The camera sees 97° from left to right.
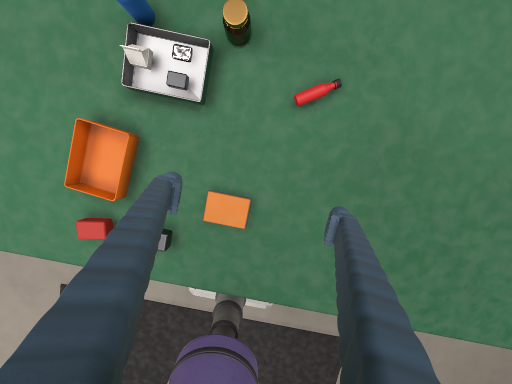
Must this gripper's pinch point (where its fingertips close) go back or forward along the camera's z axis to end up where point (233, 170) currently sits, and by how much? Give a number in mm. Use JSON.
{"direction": "forward", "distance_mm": 398}

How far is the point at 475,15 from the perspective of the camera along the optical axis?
2.050 ft

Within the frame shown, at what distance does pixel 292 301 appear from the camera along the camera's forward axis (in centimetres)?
77.0

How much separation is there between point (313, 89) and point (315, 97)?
0.02 metres

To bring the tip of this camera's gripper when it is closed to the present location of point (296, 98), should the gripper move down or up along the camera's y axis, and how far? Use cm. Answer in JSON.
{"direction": "up", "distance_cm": 27.8}

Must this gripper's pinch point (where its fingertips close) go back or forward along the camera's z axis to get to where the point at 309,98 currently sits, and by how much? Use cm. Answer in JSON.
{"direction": "forward", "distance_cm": 33.3}

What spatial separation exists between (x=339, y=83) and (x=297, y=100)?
0.406ft

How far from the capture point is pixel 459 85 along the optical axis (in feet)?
2.15

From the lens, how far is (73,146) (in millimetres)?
640

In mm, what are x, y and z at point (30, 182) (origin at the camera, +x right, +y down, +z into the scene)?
(-703, -30, 714)

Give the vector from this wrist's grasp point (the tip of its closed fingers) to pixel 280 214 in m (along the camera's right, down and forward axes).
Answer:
(0.079, 0.052, 0.419)

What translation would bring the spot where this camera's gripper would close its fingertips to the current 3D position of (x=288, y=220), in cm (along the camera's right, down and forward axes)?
(10.5, 7.1, 42.2)

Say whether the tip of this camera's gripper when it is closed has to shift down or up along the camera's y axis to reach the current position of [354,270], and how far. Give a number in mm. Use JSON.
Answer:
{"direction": "down", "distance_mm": 27}

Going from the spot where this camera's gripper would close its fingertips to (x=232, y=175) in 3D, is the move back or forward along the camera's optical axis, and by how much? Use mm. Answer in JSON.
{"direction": "forward", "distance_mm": 401}

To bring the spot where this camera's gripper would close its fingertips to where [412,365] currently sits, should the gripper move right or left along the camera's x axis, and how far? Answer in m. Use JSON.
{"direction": "right", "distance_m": 0.051}

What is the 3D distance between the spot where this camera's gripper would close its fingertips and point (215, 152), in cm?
43.1

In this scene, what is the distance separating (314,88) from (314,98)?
2.6cm

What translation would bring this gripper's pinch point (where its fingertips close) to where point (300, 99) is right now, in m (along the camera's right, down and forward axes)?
(0.125, -0.275, 0.331)

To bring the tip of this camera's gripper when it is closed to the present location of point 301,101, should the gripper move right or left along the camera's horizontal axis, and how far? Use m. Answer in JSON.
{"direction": "right", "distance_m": 0.128}

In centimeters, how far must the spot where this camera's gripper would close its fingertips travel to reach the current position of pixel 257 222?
43.1
